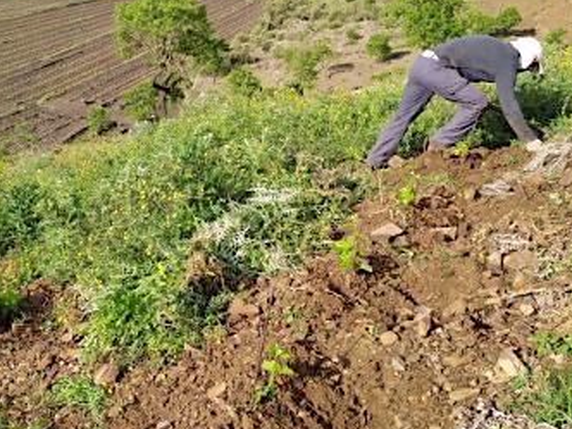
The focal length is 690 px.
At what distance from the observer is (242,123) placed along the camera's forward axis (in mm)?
6935

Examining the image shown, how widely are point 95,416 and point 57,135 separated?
32.5m

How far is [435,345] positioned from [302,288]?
0.81m

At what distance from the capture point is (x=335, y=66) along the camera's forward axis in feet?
97.3

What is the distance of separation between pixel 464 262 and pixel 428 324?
73 centimetres

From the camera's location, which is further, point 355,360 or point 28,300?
point 28,300

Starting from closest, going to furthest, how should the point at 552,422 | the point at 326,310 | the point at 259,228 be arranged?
1. the point at 552,422
2. the point at 326,310
3. the point at 259,228

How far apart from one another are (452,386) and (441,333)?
1.19ft

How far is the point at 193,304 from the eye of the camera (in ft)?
13.2

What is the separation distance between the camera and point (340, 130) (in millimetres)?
6707

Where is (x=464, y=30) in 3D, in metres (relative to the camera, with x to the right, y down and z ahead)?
(6.57, -6.88, 26.39)

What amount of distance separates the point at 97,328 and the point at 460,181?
10.4ft

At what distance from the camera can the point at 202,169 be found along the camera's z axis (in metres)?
5.22

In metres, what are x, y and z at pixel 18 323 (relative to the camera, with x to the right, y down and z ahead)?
(-1.71, 0.70, 4.30)

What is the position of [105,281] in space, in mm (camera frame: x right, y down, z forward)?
(-1137, 426, 4307)

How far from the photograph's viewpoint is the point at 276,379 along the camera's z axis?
342 cm

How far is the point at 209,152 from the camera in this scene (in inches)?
214

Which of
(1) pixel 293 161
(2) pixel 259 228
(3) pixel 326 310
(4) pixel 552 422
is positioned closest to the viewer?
(4) pixel 552 422

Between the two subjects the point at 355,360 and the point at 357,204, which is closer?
the point at 355,360

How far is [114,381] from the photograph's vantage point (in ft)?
11.8

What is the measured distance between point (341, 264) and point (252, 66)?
30548 millimetres

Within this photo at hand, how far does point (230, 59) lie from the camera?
111 ft

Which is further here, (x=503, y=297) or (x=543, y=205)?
(x=543, y=205)
